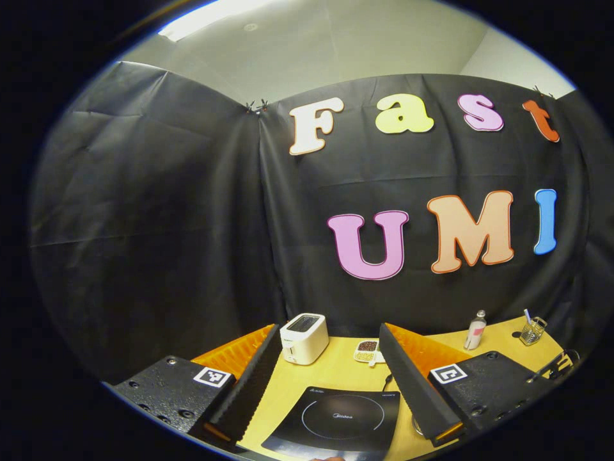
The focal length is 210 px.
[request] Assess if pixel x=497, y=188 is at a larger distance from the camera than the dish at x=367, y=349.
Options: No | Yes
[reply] No
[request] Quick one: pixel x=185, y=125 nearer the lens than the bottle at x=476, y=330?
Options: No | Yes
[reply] No
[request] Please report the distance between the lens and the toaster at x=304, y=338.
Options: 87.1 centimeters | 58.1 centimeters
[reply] 58.1 centimeters
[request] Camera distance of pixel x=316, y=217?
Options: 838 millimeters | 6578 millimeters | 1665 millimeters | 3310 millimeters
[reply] 838 millimeters
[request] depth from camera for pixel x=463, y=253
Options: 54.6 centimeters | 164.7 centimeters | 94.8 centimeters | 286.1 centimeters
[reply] 54.6 centimeters
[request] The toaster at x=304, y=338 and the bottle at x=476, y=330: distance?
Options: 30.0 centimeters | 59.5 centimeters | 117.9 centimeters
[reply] 59.5 centimeters
